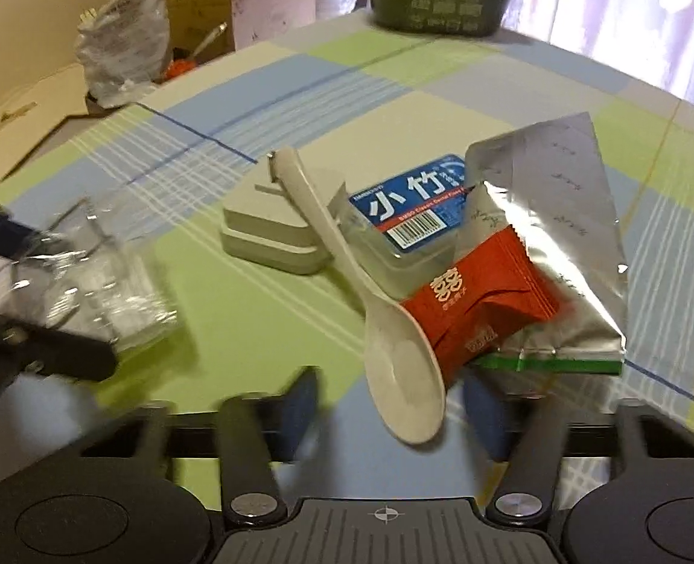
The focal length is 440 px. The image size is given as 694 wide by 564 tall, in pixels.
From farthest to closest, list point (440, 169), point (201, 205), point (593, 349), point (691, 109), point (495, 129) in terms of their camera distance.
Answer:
point (691, 109) > point (495, 129) > point (201, 205) > point (440, 169) > point (593, 349)

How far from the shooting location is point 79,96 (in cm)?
101.2

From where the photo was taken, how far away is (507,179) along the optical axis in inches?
8.07

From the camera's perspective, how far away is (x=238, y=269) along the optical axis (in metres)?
0.234

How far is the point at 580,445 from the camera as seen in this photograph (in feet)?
0.255

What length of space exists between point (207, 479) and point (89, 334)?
0.073 metres

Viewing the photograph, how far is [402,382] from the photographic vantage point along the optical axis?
7.06 inches

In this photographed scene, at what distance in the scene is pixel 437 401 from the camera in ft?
0.541

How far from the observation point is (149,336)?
0.173 metres

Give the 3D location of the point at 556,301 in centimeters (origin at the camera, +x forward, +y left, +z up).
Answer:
(16.7, -8.3, -0.8)

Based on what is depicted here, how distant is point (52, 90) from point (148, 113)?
1140 millimetres

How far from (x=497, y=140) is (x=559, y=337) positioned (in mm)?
135

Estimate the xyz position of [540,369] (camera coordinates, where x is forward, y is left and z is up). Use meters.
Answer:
(0.167, -0.076, -0.036)

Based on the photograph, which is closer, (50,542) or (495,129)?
(50,542)

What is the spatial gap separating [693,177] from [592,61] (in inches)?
10.26

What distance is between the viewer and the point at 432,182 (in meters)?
0.232

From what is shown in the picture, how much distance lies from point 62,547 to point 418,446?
5.72 inches

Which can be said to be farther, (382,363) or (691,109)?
(691,109)

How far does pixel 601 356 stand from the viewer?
151 mm

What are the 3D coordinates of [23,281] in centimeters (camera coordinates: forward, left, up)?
(16.9, 14.9, -0.1)

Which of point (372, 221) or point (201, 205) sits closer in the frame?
point (372, 221)

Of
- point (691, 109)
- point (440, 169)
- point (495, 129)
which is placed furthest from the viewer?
point (691, 109)
